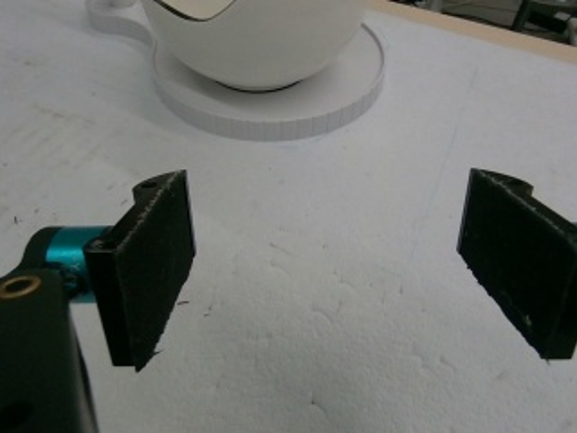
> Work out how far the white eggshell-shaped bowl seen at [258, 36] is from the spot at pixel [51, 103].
around 15.7 centimeters
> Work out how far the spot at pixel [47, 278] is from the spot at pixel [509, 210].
around 9.7 centimeters
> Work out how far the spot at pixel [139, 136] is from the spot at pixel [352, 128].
around 13.3 centimeters
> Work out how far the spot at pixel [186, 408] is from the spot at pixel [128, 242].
around 9.9 centimeters
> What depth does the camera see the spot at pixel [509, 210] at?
around 8.9 centimeters
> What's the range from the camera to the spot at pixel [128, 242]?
around 7.6 centimeters
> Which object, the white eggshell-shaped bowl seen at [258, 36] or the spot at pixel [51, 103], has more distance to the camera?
the spot at pixel [51, 103]
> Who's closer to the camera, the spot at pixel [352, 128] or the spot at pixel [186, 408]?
the spot at pixel [186, 408]
